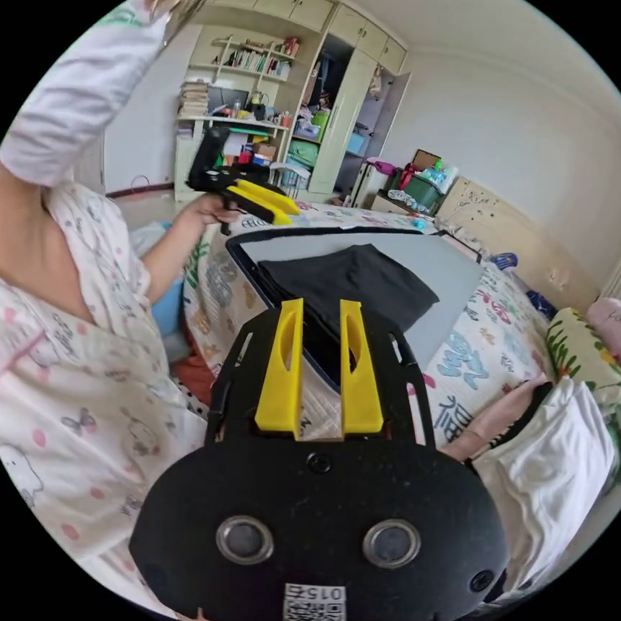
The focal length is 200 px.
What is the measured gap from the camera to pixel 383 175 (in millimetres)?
2406

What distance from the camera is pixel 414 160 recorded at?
2277 millimetres

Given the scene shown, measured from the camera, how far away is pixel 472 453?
24.1 centimetres

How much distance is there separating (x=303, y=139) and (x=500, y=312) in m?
3.072

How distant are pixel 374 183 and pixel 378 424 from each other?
319.3 centimetres

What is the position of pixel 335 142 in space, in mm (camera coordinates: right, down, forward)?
(354, -2566, 2477)

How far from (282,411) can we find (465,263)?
5.349 ft

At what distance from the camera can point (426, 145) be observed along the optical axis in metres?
2.078

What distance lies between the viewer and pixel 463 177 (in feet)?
6.105

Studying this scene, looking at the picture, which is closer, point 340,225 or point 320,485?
point 320,485

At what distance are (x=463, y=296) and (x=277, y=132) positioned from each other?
9.908 feet

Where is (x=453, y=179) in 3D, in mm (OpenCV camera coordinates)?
(1934, -1786, 1998)

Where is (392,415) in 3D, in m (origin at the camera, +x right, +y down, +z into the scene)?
(0.027, 0.035, 0.060)

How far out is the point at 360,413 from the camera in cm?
6.2

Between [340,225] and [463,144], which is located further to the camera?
[463,144]

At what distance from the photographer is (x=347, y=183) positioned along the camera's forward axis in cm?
332.1

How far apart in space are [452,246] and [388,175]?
168.8cm

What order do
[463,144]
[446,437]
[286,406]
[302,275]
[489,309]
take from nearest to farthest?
[286,406]
[446,437]
[302,275]
[489,309]
[463,144]

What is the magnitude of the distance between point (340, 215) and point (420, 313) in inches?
30.27

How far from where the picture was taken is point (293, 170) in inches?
83.21

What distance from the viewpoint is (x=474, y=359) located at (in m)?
0.460

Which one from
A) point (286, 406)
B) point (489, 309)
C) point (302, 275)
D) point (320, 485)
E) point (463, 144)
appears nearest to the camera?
point (320, 485)
